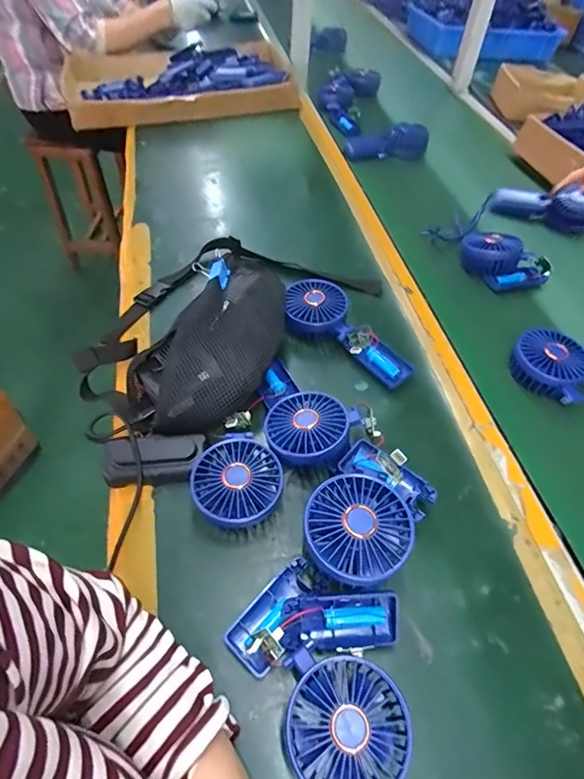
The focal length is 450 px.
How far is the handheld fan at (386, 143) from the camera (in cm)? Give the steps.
Opposite edges: (344, 142), (428, 141)
Real span ≈ 17.7 cm
Apparent span = √((428 - 344)² + (142 - 141)²) = 84 px
Distance = focal length · real span / apparent span = 450 · 17.7 / 84 = 94.8 cm
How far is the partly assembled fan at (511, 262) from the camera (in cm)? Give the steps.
Opposite edges: (466, 235), (539, 287)
Real span ≈ 13.9 cm
Apparent span = √((539 - 466)² + (287 - 235)²) = 90 px
Distance = focal length · real span / apparent span = 450 · 13.9 / 90 = 69.5 cm
